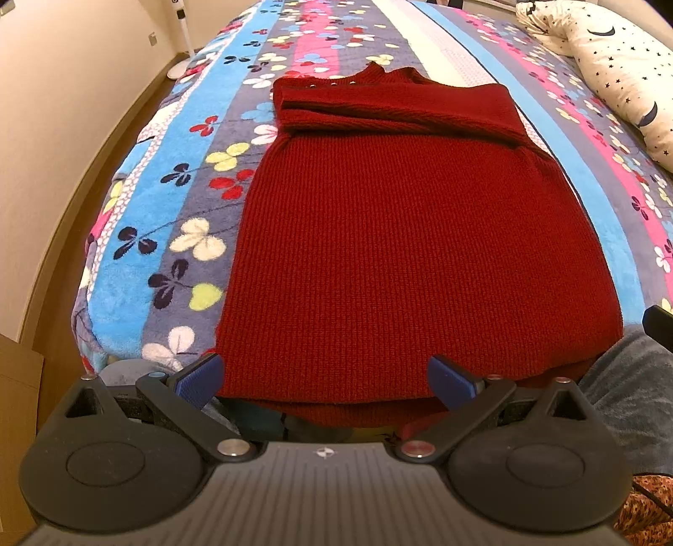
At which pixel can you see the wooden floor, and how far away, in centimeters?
(69,283), 90.2 centimeters

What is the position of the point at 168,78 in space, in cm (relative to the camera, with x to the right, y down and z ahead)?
(-107.4, -137.6, 159.1)

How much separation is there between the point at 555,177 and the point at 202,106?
0.650 meters

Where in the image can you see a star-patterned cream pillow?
[623, 76]

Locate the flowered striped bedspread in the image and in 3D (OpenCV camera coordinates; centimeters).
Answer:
[177,202], at (-20.6, -10.9, 38.7)

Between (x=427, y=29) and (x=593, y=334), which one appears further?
(x=427, y=29)

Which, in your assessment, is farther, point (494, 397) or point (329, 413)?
point (329, 413)

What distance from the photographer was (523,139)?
413 millimetres

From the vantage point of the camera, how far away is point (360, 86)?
46.3cm

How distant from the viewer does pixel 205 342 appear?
0.308 m

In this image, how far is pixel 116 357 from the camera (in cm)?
30.2

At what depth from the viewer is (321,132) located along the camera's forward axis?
1.418ft

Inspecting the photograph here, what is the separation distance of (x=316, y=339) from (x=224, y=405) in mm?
118

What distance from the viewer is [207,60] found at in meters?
0.644

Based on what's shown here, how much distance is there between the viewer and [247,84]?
0.556 metres

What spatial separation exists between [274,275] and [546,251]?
0.341 metres

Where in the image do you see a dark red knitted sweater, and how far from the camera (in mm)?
(400, 252), 335 mm

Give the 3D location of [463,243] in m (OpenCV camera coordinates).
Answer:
(0.158, -0.044, 0.339)

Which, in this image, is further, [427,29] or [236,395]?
[427,29]

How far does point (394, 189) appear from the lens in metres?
0.378

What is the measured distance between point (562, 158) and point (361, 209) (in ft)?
1.484
